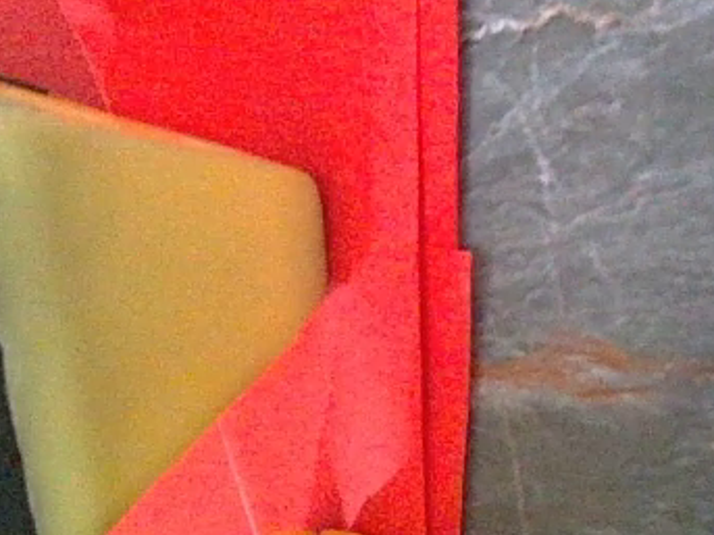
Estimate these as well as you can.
- Find out if the spot at column 26, row 375 is farther than 2.3 centimeters from the camera
(A) No
(B) Yes
- (B) Yes
- Let me know the depth of the spot at column 182, row 334.
(A) 19.8 centimeters
(B) 11.5 centimeters
(C) 6.7 centimeters
- (C) 6.7 centimeters
- At what distance from the camera does the spot at column 350, row 340 appear?
(A) 4.7 centimeters
(B) 8.5 centimeters
(C) 2.6 centimeters
- (B) 8.5 centimeters
- Which is closer to where the photo was taken from, the spot at column 171, row 96 or the spot at column 80, row 467?
(A) the spot at column 171, row 96
(B) the spot at column 80, row 467
- (B) the spot at column 80, row 467
- How far is the spot at column 80, row 467 from the spot at column 350, row 340?
(A) 3.3 centimeters
(B) 6.6 centimeters
- (A) 3.3 centimeters
- Say how far the spot at column 182, row 334 is from the spot at column 225, row 100.
(A) 3.3 centimeters
(B) 2.1 centimeters
- (A) 3.3 centimeters
- The spot at column 26, row 375 and the spot at column 629, row 125: distance?
(A) 8.4 centimeters
(B) 5.3 centimeters
- (B) 5.3 centimeters
